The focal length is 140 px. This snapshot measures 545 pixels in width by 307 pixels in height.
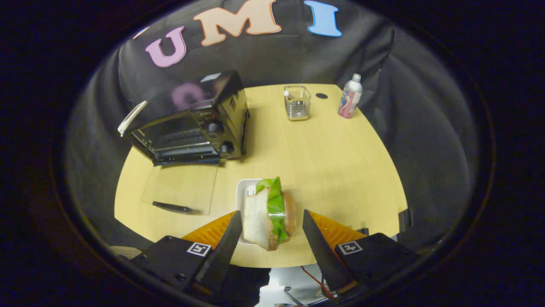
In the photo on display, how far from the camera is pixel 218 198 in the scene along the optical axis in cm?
30.9

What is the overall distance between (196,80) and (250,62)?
341mm

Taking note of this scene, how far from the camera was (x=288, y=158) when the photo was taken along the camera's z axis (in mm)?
372

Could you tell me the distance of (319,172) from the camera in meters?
0.34

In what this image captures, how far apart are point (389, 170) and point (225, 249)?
0.46m

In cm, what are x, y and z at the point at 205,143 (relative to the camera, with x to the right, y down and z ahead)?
(-19.5, -4.9, 35.2)

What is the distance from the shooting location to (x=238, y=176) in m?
0.35

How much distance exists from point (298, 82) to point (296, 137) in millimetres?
450

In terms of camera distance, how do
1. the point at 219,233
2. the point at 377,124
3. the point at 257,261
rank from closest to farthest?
the point at 219,233 → the point at 257,261 → the point at 377,124

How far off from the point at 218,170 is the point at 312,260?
1.132ft

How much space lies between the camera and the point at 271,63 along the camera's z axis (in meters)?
0.52

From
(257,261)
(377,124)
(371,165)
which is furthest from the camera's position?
(377,124)

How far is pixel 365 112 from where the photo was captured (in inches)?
31.72

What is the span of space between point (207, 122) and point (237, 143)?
9.6cm

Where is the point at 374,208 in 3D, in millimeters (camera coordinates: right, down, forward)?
(245, 140, 259)

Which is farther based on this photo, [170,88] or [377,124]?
[377,124]

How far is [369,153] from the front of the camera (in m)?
0.36

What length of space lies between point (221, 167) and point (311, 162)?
244 mm

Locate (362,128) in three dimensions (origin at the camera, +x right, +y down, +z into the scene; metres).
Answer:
(0.320, -0.128, 0.436)

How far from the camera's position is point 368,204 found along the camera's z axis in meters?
0.27

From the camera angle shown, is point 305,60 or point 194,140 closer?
point 194,140

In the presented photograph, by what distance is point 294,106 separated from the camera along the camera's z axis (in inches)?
16.29
